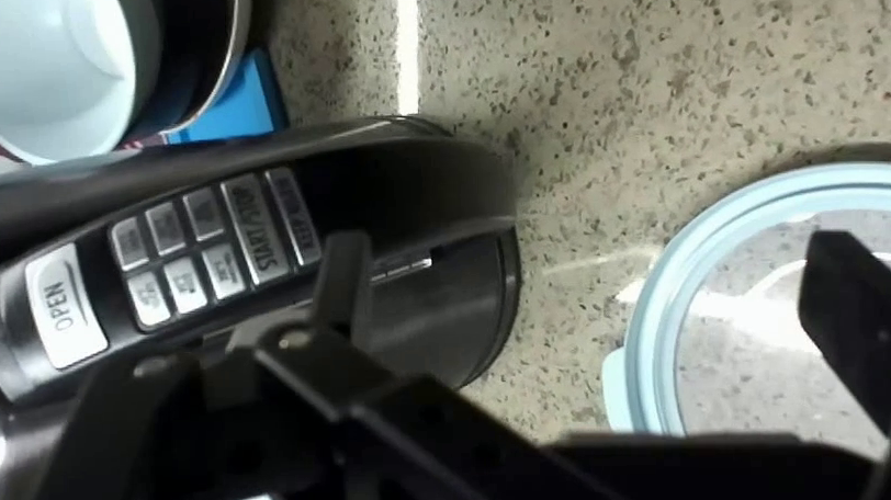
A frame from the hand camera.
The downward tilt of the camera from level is 50 deg.
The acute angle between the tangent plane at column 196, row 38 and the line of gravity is 13 deg.
